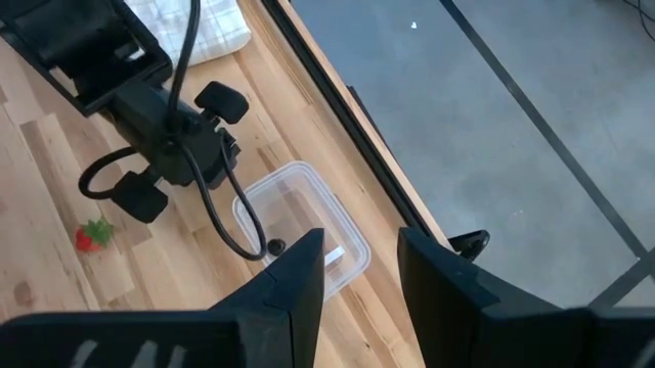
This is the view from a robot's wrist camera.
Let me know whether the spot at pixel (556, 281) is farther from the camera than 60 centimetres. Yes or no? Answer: Yes.
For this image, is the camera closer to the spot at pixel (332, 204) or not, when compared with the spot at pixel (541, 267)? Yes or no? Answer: Yes.
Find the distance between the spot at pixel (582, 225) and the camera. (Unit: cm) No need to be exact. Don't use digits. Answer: One hundred fifty-nine centimetres.
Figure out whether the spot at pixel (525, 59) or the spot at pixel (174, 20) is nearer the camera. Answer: The spot at pixel (174, 20).
